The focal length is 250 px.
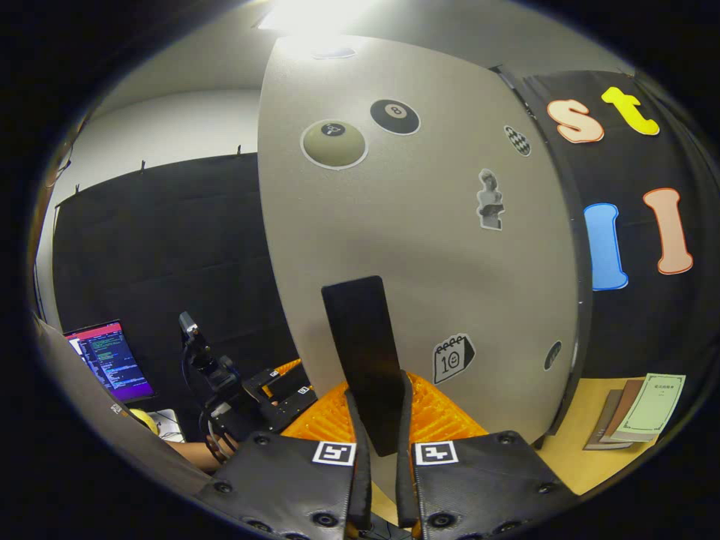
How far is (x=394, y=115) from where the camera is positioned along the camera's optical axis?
0.132 metres

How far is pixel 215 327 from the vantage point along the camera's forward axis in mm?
702

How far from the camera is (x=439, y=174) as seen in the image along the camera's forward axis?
139 mm

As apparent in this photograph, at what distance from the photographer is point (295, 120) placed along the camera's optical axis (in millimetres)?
115

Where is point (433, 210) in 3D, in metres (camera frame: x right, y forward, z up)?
(0.045, 0.137, 0.042)

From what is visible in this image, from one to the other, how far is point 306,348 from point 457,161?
16.8cm

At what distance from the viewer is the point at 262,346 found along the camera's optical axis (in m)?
0.780

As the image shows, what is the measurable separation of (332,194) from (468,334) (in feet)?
0.436

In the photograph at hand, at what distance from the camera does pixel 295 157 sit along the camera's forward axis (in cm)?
11.5

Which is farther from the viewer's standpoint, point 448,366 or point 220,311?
point 220,311

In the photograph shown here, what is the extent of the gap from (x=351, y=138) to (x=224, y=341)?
841 millimetres

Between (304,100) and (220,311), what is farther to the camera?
(220,311)

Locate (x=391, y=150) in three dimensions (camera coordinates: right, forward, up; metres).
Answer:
(0.018, 0.129, 0.084)

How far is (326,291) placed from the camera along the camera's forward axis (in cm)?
9.8

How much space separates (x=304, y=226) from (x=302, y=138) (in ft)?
0.203

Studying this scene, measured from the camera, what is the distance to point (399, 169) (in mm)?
131

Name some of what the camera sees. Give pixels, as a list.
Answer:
- black door handle (364,352)

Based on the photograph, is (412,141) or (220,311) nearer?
(412,141)
